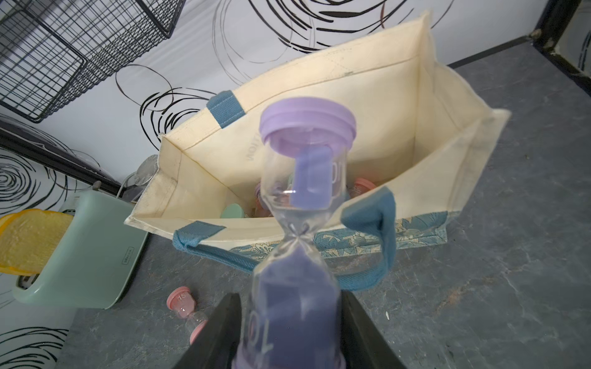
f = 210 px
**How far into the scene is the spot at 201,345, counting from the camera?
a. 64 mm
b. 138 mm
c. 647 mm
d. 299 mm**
a.

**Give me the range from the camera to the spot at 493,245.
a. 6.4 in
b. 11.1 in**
b.

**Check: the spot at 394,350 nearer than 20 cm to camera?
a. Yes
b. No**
b.

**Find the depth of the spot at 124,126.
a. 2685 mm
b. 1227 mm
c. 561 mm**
c.

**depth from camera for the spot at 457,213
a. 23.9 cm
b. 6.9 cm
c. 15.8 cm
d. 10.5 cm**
a.

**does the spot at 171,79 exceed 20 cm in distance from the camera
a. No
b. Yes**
b.

